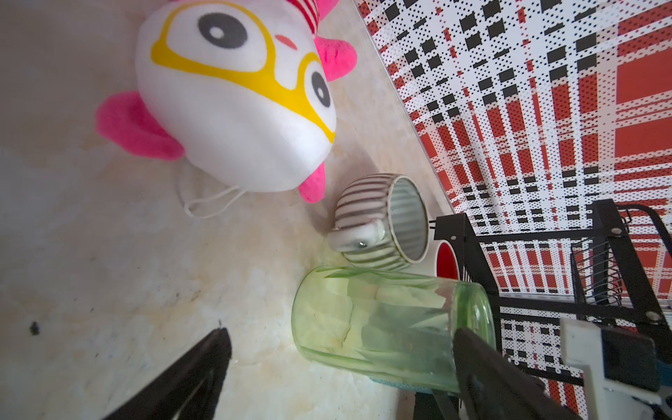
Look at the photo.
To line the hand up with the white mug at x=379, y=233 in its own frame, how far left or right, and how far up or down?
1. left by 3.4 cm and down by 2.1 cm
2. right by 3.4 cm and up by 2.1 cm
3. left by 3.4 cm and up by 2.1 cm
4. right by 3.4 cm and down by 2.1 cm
4.
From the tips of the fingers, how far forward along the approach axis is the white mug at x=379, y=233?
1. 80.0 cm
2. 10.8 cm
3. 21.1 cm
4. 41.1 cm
2.
